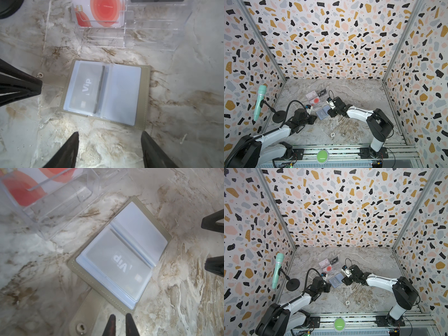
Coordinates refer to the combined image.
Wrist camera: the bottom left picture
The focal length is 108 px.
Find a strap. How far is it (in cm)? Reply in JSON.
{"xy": [85, 316], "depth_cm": 12.3}
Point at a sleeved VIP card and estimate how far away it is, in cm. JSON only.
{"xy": [118, 265], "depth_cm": 15.5}
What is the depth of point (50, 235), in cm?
12.9
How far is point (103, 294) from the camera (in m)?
0.14
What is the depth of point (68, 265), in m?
0.13
